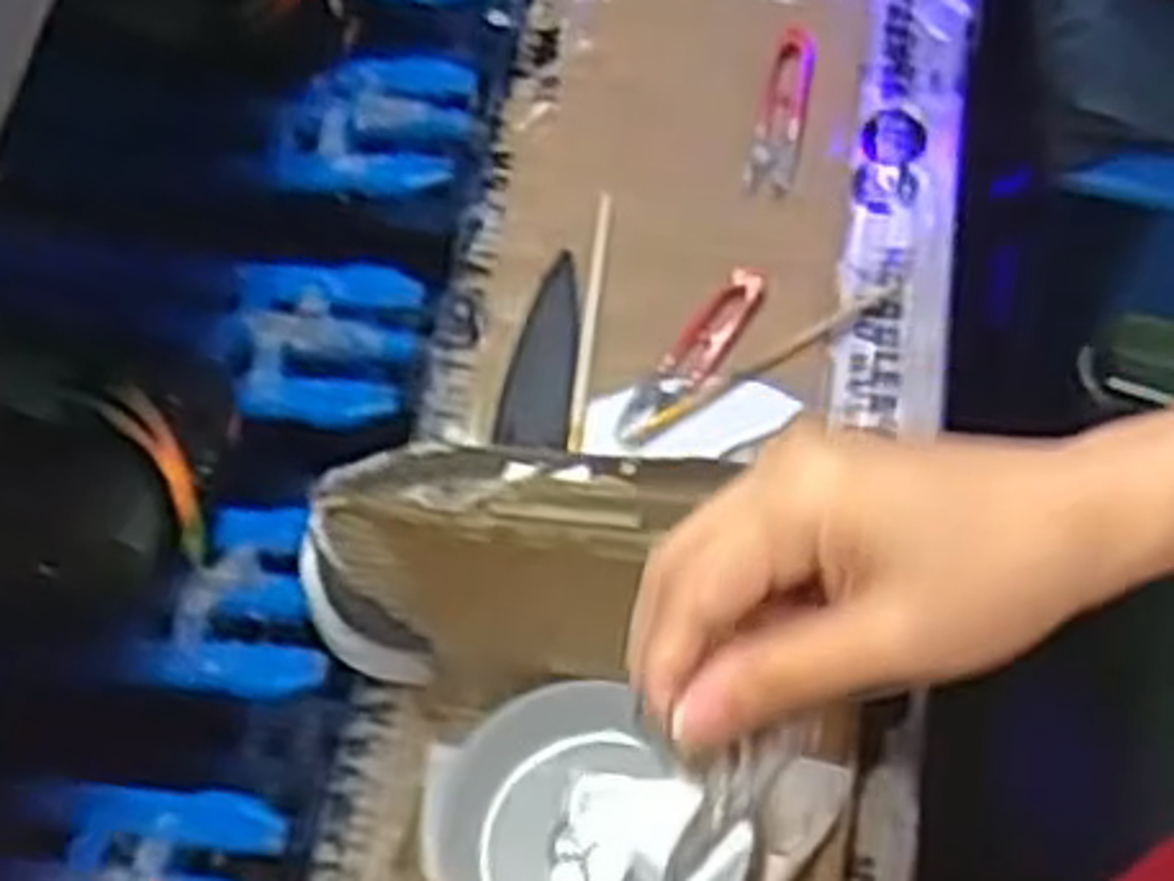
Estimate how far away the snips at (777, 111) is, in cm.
76.6
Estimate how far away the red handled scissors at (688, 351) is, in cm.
70.5
